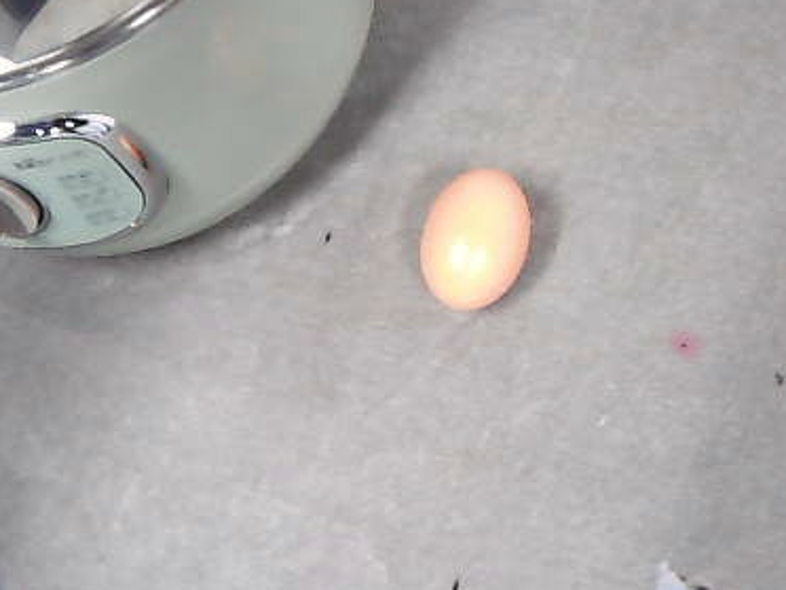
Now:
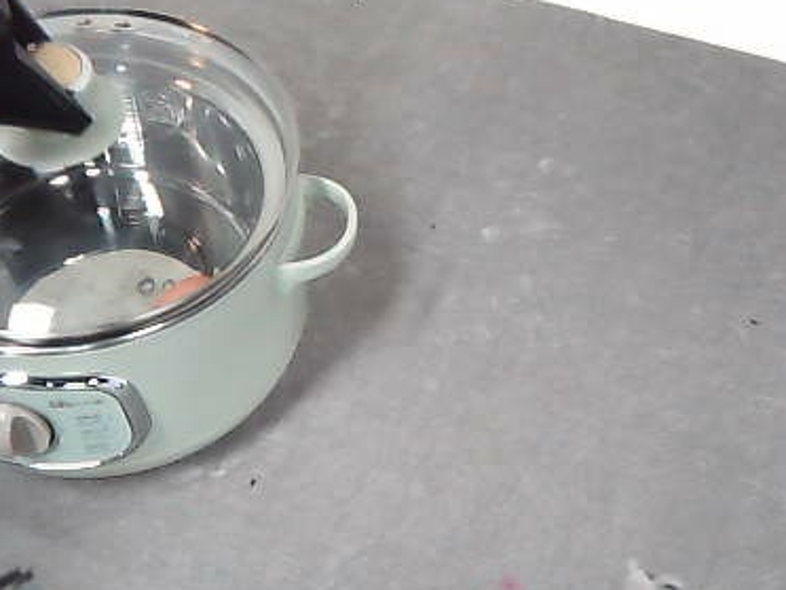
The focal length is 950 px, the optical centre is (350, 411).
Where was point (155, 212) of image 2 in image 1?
out of view
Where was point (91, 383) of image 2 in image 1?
[66, 128]
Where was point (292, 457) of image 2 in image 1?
[377, 197]
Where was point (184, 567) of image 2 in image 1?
[251, 357]
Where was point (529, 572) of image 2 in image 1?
[713, 322]
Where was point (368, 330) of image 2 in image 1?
[472, 1]
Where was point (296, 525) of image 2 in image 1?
[388, 289]
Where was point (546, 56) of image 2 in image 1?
out of view
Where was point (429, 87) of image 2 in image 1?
out of view
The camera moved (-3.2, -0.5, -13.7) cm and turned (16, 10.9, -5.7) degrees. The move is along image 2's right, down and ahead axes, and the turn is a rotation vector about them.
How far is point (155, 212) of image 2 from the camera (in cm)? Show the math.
Match in image 1: out of view, so can't triangulate
Estimated depth ≈ 60.7 cm
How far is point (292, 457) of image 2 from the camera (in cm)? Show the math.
Match in image 1: (377, 197)
Lens distortion: small
With the camera's turn undone = (377, 197) rotated by (-16, -10.9, 5.7) degrees = (203, 460)
Shift in x = 203 - 292 = -89 px
Pixels from centre = 203 - 350 = -147 px
Depth = (focal length × move right - pixels from centre × move ahead) / shift = (950 × (-3.2) - (-147) × (-13.7)) / (-89) = (-3040 - 2013.9) / (-89) = -5053.9 / (-89) = 56.8 cm
